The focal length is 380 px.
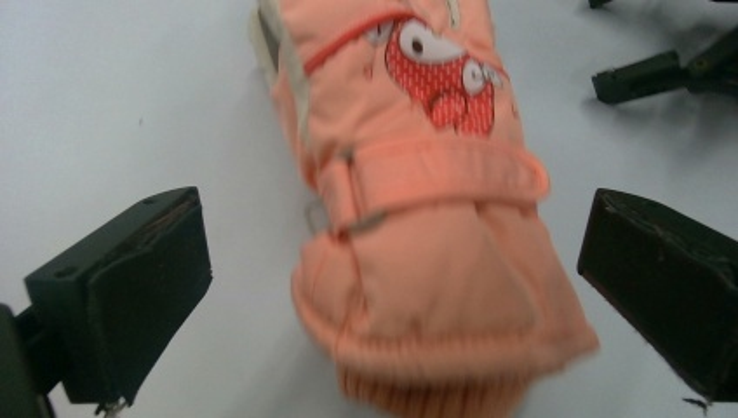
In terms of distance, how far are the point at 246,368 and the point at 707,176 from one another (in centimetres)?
28.6

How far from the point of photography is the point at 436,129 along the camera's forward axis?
131 mm

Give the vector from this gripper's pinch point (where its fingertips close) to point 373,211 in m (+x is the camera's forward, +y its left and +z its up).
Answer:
(0.008, 0.009, 0.001)

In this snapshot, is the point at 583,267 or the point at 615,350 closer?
the point at 583,267

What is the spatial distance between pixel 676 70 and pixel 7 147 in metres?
0.354

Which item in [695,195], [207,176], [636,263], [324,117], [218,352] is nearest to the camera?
[636,263]

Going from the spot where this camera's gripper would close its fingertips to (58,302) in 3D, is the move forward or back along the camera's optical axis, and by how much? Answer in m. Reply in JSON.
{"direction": "back", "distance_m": 0.059}

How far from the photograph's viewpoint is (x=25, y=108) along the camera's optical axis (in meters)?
0.204

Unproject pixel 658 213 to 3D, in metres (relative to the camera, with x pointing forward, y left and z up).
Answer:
(0.072, -0.056, -0.001)

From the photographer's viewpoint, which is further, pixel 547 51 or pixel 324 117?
pixel 547 51

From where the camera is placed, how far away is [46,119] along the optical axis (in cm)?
20.3

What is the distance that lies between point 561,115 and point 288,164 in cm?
17.0

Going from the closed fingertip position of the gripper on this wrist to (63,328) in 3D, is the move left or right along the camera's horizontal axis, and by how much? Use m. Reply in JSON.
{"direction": "left", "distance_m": 0.054}

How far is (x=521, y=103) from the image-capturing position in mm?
235

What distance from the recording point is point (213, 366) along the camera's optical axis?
0.169 metres

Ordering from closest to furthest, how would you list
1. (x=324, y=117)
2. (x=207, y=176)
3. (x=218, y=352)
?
(x=324, y=117), (x=218, y=352), (x=207, y=176)

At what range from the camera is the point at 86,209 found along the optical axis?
0.188m

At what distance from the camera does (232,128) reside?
21.1 centimetres

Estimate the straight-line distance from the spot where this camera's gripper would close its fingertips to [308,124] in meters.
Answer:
0.051

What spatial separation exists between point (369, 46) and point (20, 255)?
0.189 metres

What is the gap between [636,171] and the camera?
0.227 meters

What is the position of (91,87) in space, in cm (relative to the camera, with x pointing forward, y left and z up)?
(21.2, 15.8, 6.9)

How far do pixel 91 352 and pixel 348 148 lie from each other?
92 mm

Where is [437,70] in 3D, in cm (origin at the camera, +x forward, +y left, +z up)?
(13.8, -2.5, 5.1)

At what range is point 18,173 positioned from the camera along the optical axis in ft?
0.627

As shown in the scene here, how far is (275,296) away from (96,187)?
0.359 feet
